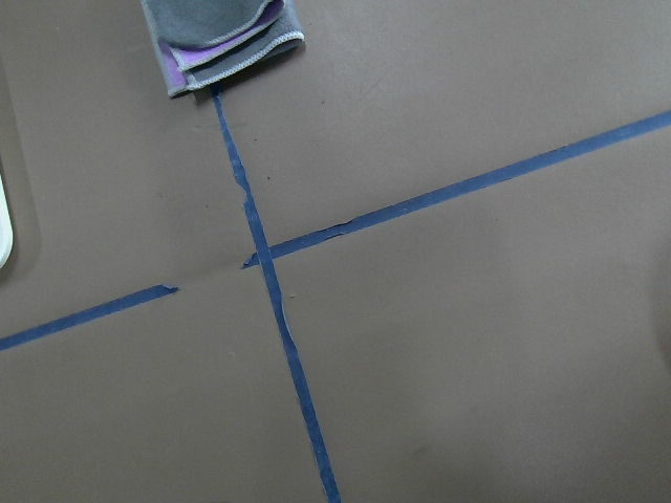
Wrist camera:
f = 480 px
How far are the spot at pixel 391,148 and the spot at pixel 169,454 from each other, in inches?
11 in or so.
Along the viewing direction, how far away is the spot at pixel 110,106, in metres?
Roughly 0.41 m.
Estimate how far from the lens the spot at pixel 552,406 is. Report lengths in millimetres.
Depth: 337 mm.
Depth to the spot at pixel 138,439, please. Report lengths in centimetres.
Its depth is about 37 cm.
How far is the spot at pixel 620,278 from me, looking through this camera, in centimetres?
Estimated at 34 cm.
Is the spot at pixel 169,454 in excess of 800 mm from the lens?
no
